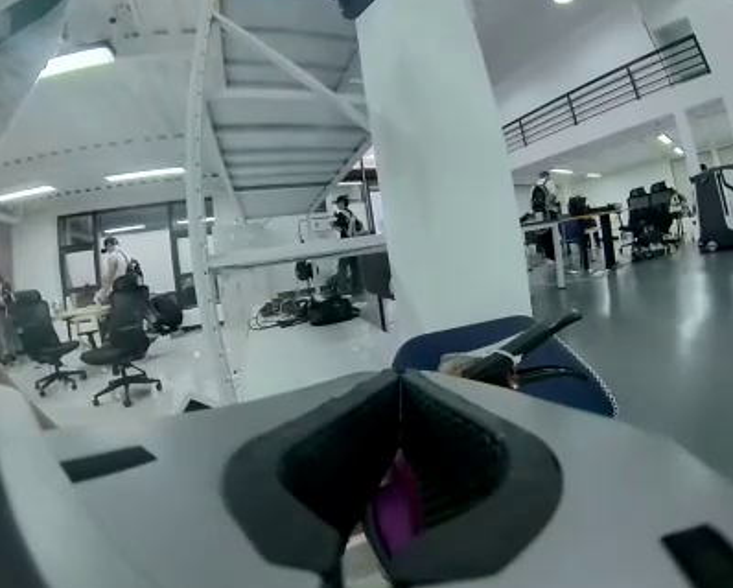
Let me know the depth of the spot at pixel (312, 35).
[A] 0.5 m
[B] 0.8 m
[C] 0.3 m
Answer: B
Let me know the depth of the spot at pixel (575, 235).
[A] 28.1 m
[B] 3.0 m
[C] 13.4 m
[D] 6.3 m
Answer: B
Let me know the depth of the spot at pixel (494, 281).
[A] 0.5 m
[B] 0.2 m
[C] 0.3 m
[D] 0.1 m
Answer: A
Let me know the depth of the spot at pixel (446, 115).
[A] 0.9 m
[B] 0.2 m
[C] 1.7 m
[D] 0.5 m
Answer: D
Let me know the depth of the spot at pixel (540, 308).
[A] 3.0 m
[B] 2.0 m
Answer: B
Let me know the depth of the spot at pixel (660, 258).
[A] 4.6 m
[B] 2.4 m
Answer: B
